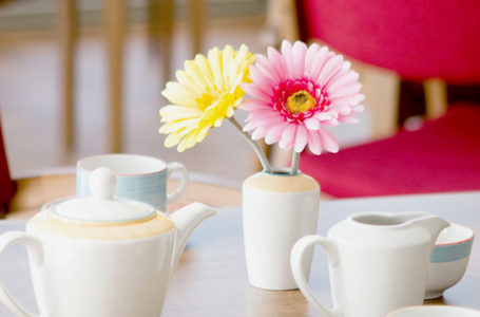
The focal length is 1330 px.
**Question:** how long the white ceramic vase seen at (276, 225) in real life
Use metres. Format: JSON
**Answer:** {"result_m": 0.110}

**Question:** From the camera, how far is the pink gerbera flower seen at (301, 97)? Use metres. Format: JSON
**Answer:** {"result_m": 1.210}

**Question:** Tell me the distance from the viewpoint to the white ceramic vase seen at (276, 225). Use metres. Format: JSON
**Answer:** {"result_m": 1.235}

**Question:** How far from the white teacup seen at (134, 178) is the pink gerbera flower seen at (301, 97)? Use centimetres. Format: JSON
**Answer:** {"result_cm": 20.1}

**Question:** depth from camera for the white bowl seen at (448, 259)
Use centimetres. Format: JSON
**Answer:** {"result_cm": 121.4}

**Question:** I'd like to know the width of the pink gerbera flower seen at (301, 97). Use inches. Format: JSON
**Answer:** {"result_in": 4.2}

